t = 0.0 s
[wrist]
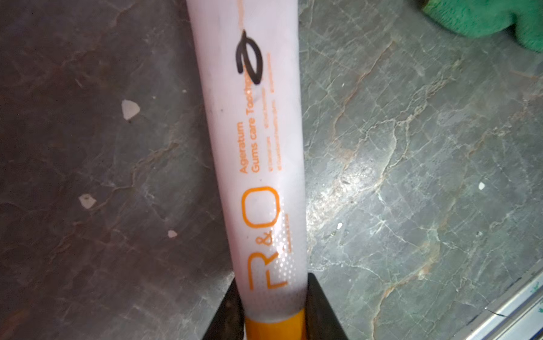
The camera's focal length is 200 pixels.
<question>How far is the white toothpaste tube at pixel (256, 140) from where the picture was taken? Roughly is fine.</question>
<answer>73 mm.</answer>
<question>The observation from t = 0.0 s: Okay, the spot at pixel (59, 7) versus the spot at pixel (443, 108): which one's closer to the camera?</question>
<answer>The spot at pixel (59, 7).</answer>
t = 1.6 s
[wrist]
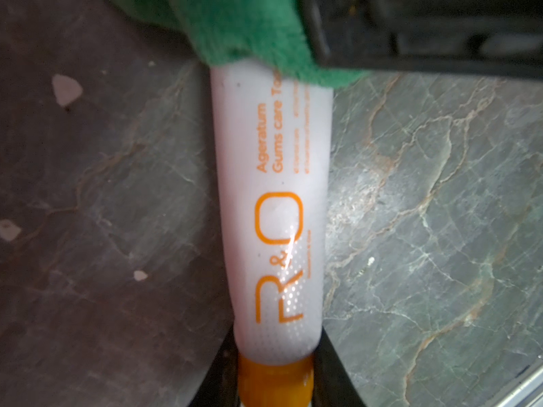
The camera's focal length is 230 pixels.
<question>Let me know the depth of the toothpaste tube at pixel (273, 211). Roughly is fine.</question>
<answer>64 mm.</answer>
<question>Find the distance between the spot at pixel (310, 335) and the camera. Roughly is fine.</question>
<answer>70 mm.</answer>
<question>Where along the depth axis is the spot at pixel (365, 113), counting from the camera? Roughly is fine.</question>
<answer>91 mm.</answer>
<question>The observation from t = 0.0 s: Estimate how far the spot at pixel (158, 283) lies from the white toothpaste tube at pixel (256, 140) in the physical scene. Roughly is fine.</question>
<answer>98 mm.</answer>
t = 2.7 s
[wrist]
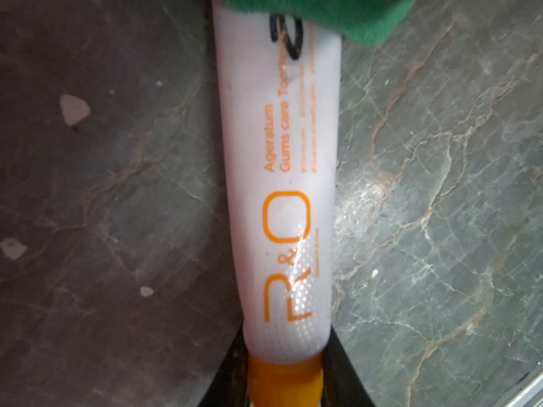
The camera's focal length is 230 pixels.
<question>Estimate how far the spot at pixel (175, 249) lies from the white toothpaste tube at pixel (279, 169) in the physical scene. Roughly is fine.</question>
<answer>53 mm.</answer>
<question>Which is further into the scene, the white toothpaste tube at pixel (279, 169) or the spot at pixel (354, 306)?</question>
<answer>The spot at pixel (354, 306).</answer>
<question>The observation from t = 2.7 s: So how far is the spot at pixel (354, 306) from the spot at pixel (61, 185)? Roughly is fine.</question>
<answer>122 mm.</answer>
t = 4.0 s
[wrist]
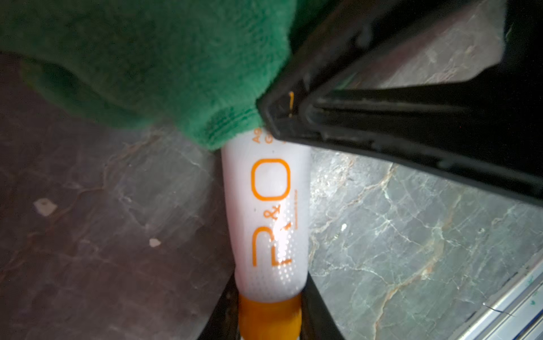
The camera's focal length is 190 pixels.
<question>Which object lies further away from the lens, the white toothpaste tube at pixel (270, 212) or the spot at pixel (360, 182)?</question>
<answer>The spot at pixel (360, 182).</answer>
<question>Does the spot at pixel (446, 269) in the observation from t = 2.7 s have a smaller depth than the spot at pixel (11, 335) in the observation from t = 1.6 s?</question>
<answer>Nope.</answer>
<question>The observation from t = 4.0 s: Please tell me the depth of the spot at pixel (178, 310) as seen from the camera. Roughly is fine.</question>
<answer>94 mm.</answer>
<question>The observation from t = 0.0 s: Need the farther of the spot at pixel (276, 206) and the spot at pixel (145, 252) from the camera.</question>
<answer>The spot at pixel (145, 252).</answer>
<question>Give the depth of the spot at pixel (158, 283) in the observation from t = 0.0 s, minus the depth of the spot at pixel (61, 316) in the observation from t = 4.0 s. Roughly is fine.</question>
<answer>29 mm.</answer>
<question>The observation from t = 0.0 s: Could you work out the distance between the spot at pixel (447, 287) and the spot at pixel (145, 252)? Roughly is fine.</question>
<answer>193 mm.</answer>
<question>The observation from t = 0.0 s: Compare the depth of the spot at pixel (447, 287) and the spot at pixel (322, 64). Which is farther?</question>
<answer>The spot at pixel (447, 287).</answer>
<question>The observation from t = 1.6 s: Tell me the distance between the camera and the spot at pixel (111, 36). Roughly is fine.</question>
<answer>74 mm.</answer>
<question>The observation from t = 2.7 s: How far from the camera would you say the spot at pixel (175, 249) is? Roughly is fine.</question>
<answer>90 mm.</answer>
